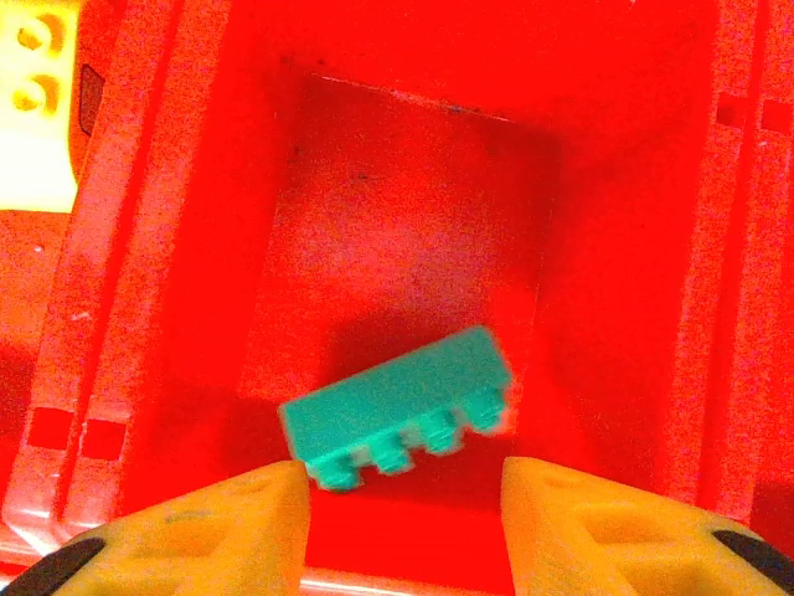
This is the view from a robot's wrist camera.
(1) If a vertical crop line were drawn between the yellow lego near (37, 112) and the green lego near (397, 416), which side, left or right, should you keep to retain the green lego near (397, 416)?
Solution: right
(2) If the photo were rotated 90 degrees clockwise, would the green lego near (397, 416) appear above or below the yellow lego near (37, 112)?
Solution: below
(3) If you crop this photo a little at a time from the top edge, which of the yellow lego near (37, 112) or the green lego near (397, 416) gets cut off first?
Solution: the yellow lego
